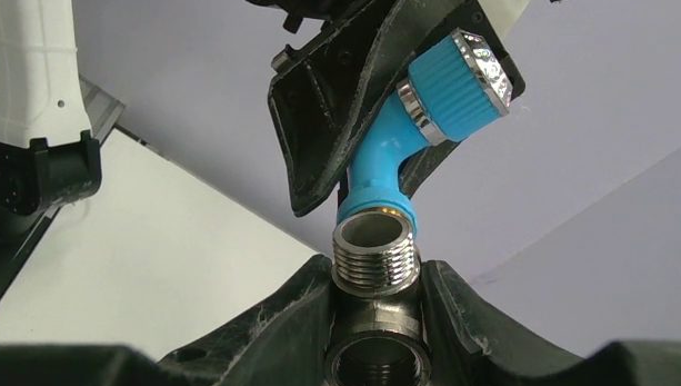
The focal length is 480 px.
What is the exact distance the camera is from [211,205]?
777 millimetres

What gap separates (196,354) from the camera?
7.7 centimetres

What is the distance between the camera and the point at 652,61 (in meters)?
0.706

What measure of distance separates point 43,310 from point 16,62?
9.81 inches

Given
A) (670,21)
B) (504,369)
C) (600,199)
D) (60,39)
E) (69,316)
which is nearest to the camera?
(504,369)

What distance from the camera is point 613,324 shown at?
0.732 metres

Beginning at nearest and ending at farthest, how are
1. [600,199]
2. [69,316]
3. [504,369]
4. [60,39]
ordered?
[504,369] → [60,39] → [69,316] → [600,199]

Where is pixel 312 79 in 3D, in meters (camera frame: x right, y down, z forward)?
(-0.012, -0.049, 0.214)

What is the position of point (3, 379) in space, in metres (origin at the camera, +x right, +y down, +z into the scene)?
(-0.023, 0.013, 0.034)

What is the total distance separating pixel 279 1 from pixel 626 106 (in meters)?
0.686

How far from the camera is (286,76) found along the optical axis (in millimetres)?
222

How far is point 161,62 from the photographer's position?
2.384 feet

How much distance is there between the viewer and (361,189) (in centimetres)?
15.9

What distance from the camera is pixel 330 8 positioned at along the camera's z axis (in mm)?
298

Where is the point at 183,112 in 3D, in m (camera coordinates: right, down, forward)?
(-0.242, -0.124, 0.779)

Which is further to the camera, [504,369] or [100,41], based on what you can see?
[100,41]

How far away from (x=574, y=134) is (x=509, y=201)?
17.4 centimetres

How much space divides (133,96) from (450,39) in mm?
692

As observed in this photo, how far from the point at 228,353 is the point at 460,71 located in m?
0.127

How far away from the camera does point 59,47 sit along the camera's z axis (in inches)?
17.00

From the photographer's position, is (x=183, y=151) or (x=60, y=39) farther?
(x=183, y=151)

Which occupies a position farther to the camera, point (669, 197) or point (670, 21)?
point (669, 197)
